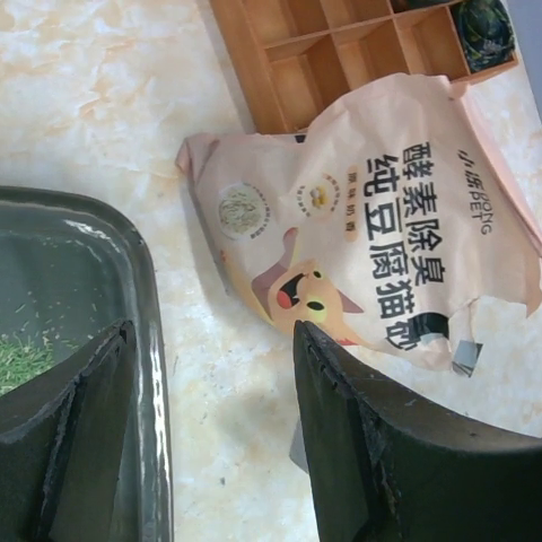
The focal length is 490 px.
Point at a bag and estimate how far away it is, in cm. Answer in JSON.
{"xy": [369, 226], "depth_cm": 34.3}
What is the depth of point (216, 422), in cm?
45.8
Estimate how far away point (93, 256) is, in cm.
41.6
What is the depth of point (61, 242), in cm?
41.2
